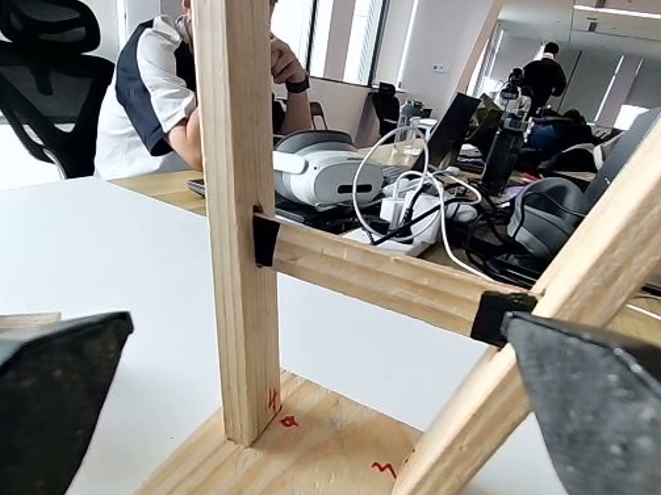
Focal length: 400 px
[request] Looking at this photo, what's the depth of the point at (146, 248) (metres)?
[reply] 0.455 m
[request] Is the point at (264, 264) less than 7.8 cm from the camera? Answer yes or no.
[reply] no
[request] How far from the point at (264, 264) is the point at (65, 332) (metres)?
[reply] 0.123 m
